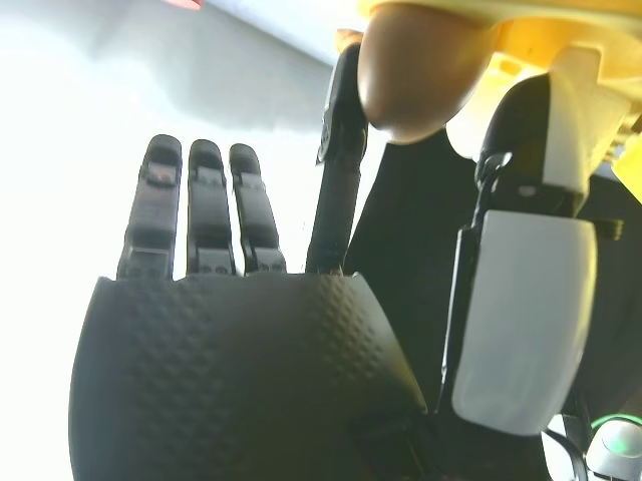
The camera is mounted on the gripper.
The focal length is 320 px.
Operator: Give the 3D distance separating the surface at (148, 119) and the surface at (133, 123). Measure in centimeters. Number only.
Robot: 1.2
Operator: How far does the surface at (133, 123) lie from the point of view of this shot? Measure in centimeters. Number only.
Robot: 25.1
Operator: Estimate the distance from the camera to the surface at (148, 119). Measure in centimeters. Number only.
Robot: 25.8
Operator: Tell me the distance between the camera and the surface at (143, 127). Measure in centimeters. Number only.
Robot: 25.6
